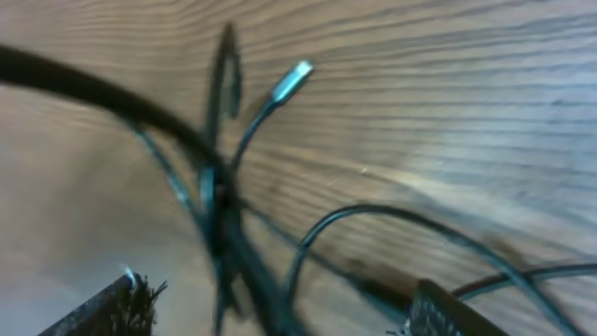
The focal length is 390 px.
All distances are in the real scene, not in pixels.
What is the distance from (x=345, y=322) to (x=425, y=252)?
0.188ft

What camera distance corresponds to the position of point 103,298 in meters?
0.08

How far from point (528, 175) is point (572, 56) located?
5.3 cm

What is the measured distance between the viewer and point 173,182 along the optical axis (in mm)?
288

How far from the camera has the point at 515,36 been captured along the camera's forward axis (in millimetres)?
177

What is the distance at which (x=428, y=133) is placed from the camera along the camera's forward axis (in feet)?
0.64

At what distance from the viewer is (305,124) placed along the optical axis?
0.23 metres

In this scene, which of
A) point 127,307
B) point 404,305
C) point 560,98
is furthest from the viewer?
point 404,305

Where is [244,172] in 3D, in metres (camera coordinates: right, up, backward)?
(-0.035, -0.003, -0.253)

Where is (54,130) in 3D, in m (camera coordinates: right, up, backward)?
(-0.249, 0.038, -0.389)

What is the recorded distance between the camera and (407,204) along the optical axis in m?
0.20

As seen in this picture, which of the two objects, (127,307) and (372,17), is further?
(372,17)

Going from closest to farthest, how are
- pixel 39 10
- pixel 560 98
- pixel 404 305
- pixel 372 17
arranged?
pixel 560 98 < pixel 404 305 < pixel 372 17 < pixel 39 10

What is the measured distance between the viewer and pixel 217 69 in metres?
0.27

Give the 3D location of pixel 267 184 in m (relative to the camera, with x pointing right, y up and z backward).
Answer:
(-0.020, -0.010, -0.243)

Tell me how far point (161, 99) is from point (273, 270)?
16.3 centimetres

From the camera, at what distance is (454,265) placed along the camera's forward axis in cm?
18.4

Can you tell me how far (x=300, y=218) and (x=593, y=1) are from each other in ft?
0.56

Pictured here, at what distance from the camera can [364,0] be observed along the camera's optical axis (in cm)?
21.8

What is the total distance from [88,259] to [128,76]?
0.16 metres

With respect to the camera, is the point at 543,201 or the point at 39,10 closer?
the point at 543,201

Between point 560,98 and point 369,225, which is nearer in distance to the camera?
point 560,98

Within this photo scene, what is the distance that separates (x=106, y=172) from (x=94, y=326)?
299 mm
